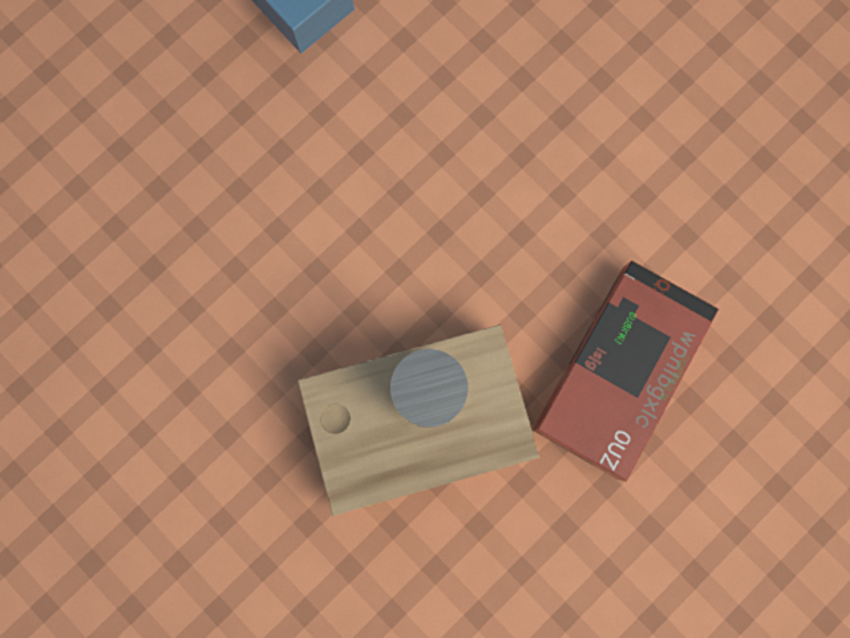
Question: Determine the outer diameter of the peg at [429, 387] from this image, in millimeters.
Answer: 33 mm

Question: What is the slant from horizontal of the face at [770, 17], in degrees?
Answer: 0 deg

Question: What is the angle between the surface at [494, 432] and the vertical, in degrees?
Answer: 90 deg

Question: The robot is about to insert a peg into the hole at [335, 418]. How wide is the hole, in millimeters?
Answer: 15 mm

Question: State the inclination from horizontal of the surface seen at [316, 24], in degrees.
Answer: 90 deg

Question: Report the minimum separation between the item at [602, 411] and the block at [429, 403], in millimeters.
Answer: 5 mm

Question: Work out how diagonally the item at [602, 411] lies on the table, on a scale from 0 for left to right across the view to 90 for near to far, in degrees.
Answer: 60 deg

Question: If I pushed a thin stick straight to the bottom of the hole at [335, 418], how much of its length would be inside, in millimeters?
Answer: 4 mm

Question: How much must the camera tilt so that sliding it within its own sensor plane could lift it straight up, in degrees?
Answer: 82 deg

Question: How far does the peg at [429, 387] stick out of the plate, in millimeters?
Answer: 46 mm

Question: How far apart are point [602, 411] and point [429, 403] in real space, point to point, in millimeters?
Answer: 108 mm

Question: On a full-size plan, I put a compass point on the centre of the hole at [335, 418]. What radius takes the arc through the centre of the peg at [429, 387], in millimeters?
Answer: 47 mm

